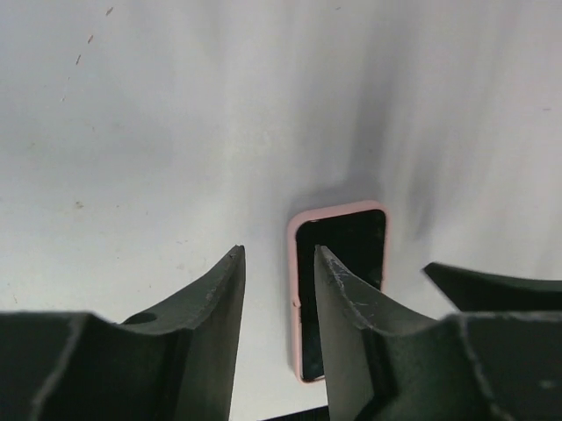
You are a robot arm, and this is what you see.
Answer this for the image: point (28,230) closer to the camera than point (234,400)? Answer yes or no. yes
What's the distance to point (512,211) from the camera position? It's 12.1 inches away.
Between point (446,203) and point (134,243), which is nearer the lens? Should be point (134,243).
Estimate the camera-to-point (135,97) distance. The camera is 6.9 inches from point (135,97).
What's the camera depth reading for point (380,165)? Estimated at 9.5 inches.
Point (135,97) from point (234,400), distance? Best guess: 9.1 inches.
